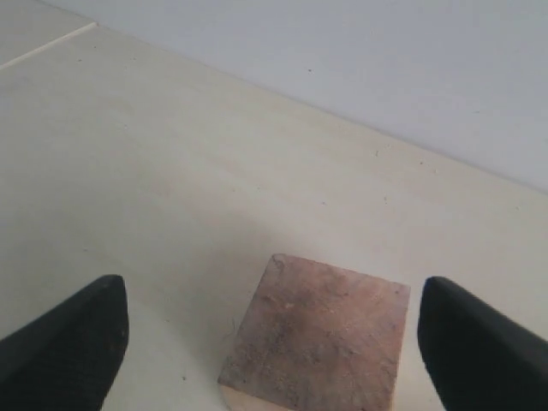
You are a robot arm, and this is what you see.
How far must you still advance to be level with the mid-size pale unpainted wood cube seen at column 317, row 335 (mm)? The mid-size pale unpainted wood cube seen at column 317, row 335 is 27 mm ahead.
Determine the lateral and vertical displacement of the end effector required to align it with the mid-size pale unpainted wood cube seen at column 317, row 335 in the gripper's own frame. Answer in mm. To center the mid-size pale unpainted wood cube seen at column 317, row 335 on the tool axis, the gripper moves 17 mm right and 34 mm down.
